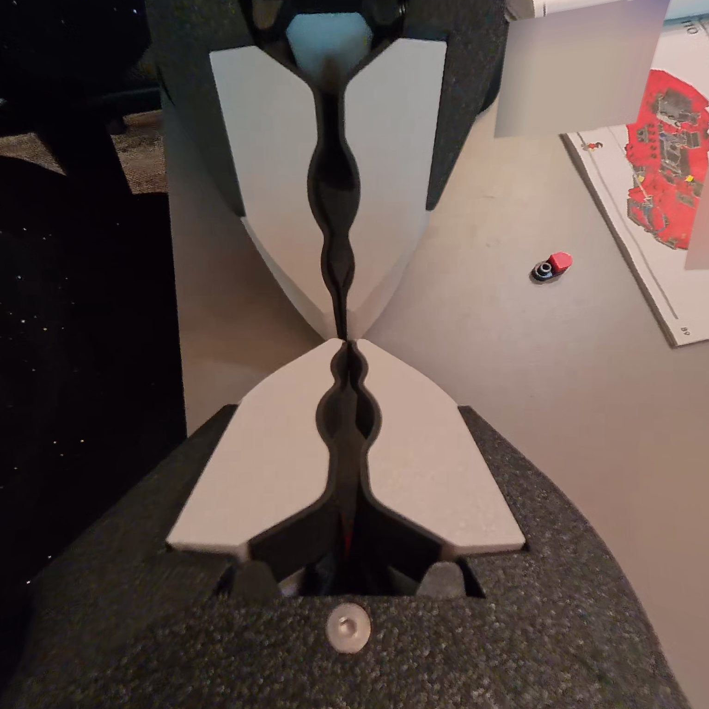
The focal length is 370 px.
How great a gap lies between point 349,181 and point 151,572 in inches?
6.60

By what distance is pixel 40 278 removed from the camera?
180 millimetres

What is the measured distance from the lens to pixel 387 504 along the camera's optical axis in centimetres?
6.9

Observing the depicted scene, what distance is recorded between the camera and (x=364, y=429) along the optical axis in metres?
0.105

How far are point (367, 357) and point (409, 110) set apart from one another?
0.229ft

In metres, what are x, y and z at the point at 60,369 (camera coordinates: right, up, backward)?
(-0.134, -0.008, -0.170)

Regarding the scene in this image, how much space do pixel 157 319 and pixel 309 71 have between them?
0.447 ft

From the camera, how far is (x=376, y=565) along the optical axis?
126 millimetres

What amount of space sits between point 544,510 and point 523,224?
0.146 m

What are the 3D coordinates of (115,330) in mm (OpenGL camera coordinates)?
(-119, 11, -186)

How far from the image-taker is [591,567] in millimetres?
59

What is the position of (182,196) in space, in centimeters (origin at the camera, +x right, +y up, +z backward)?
(-8.3, 7.6, -18.3)

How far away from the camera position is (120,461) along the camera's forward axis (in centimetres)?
17.4

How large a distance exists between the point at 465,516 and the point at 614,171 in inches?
7.78

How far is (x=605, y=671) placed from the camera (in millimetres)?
47

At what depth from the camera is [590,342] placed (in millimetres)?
155

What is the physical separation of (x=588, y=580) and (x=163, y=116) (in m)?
0.255

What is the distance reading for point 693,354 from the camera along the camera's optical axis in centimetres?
15.3
